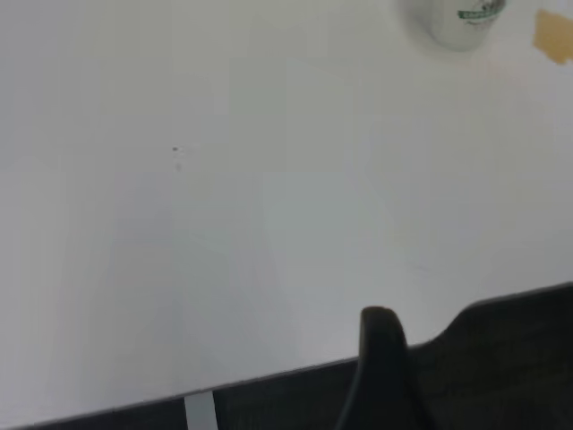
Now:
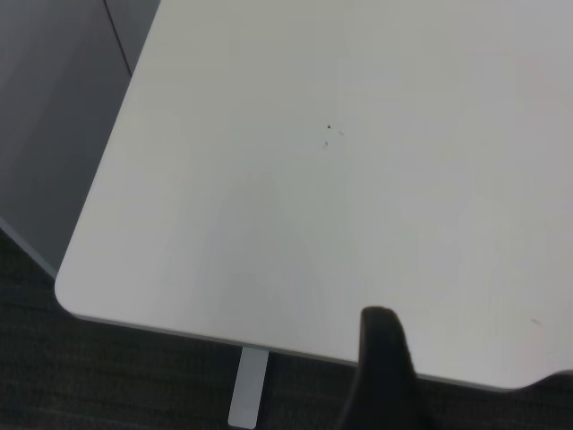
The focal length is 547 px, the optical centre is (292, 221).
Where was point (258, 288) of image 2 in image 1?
[155, 340]
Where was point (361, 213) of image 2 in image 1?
[233, 226]
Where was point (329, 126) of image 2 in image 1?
[175, 148]
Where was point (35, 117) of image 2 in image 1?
out of view
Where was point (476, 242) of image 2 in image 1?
[348, 215]
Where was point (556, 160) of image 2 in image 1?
[392, 113]
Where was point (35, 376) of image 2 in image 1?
out of view
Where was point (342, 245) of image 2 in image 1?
[225, 264]
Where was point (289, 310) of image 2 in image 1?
[194, 349]
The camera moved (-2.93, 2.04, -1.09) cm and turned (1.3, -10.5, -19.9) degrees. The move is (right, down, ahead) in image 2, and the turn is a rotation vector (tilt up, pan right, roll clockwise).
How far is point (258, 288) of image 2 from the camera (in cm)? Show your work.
Same point in image 1: (155, 340)
Lens distortion: small
Corrected for the turn = (155, 340) rotated by (-1.3, 10.5, 19.9) degrees = (223, 313)
Parallax in x = 223 - 258 = -35 px
Pixels from centre = 223 - 292 = -69 px
Depth = (focal length · move right - pixels from centre · move ahead) / parallax = (547 · (-2.93) - (-69) · (-1.09)) / (-35) = (-1602.71 - 75.21) / (-35) = -1677.92 / (-35) = 47.9 cm
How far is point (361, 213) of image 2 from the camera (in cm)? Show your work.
Same point in image 1: (233, 226)
Lens distortion: small
Corrected for the turn = (233, 226) rotated by (-1.3, 10.5, 19.9) degrees = (331, 235)
Parallax in x = 331 - 361 = -30 px
Pixels from centre = 331 - 292 = 39 px
Depth = (focal length · move right - pixels from centre · move ahead) / parallax = (547 · (-2.93) - 39 · (-1.09)) / (-30) = (-1602.71 - (-42.51)) / (-30) = -1560.2 / (-30) = 52.0 cm
